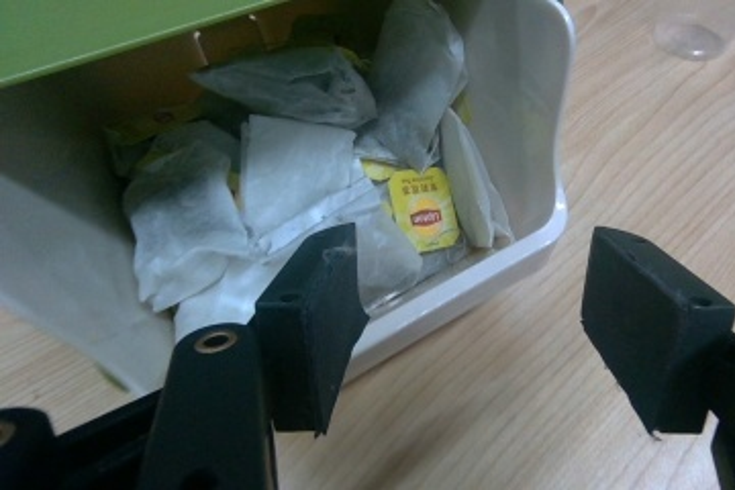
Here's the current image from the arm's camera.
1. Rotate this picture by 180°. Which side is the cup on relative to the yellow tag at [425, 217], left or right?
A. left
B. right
A
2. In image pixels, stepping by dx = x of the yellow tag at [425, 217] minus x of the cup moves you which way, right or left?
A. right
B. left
B
